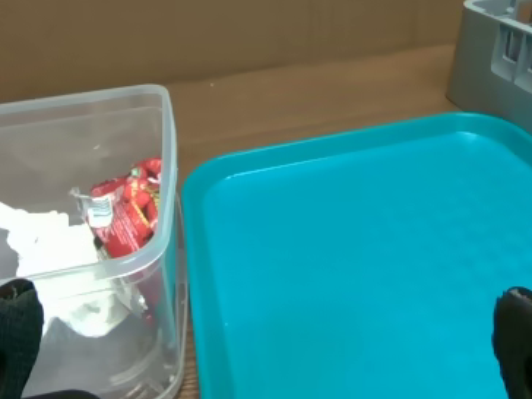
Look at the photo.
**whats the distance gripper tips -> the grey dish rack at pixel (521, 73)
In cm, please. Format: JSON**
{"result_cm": 39.9}

